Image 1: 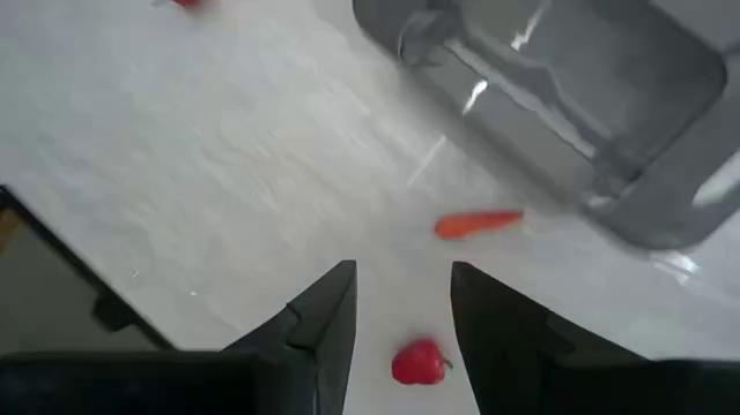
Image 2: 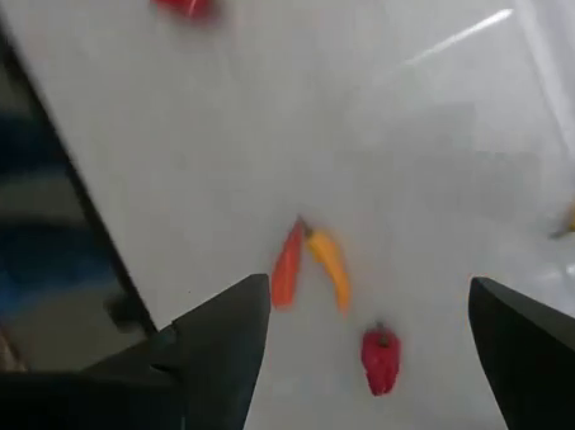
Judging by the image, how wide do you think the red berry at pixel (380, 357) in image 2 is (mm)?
22 millimetres

